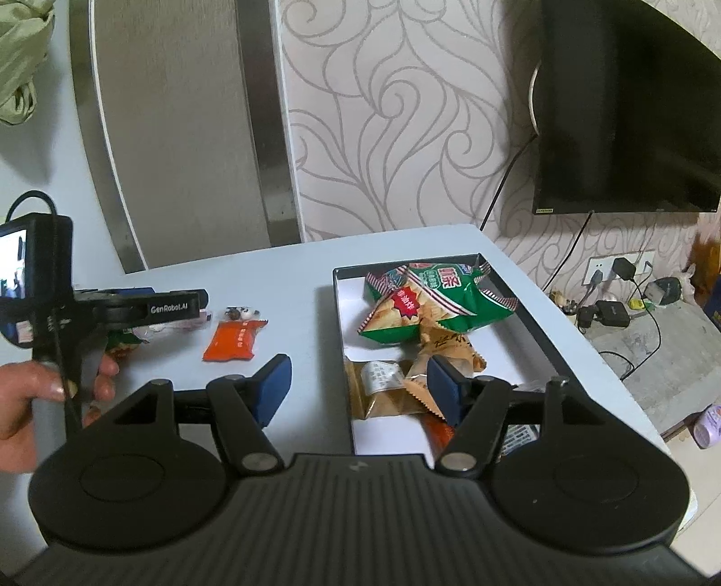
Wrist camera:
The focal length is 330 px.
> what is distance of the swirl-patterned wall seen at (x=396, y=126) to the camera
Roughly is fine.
552 millimeters
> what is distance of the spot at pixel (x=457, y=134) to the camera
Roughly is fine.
568 millimeters
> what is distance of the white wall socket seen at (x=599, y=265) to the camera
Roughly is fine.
767 millimeters
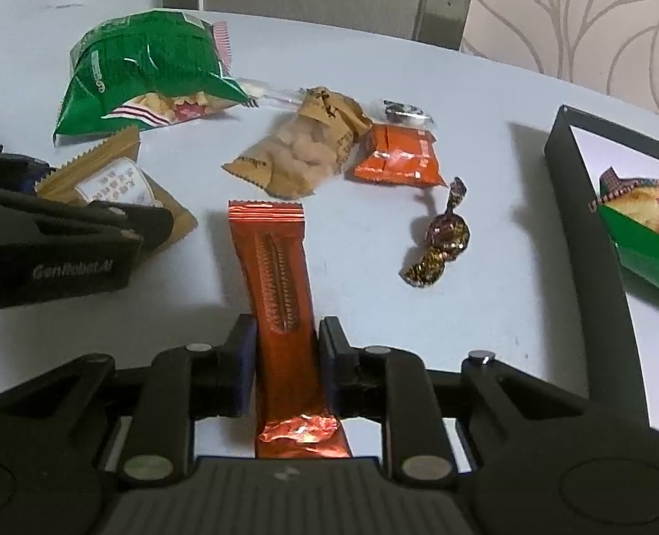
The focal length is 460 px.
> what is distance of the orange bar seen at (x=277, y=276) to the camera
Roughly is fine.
147 millimeters
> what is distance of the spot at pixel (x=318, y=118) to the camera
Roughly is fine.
250 millimeters
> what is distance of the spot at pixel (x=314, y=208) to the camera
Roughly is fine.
257 millimeters
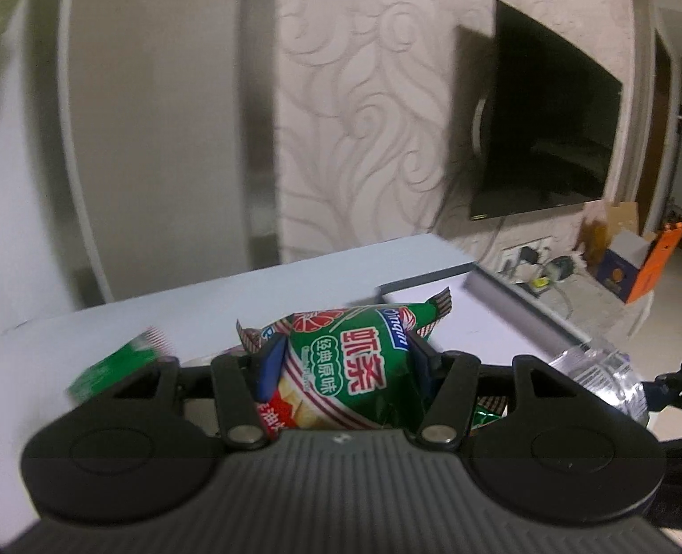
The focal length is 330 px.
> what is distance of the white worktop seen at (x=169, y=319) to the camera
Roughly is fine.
389 millimeters
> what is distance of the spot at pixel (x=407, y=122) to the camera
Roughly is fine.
620 millimeters
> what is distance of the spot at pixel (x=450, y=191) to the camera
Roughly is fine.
759 millimeters
